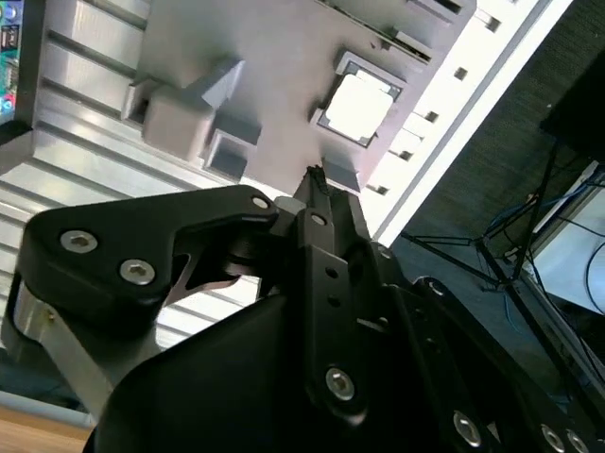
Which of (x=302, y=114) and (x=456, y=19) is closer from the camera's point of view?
(x=456, y=19)

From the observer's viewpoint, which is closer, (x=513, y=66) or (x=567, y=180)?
(x=513, y=66)

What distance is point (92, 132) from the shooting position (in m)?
0.334

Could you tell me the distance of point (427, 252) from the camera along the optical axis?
1405 mm

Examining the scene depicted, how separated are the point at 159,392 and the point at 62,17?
336mm

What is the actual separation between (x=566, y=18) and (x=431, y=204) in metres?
0.621

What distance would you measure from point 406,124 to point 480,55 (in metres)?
0.076

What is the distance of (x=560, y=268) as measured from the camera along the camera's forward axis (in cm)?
127.1

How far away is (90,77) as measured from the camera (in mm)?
309

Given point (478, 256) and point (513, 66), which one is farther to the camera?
point (478, 256)

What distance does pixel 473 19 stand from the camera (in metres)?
0.281

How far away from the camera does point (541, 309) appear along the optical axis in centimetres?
105.9

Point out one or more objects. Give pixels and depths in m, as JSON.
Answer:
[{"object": "cpu", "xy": [358, 105], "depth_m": 0.295}]

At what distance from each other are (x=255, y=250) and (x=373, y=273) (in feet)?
0.120

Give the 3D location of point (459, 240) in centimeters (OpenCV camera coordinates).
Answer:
(56.3, 5.9, 132.6)

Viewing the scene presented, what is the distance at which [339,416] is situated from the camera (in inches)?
2.40

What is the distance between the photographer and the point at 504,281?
1.034 m

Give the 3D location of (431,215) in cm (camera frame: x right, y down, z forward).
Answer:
(45.6, -2.8, 131.0)
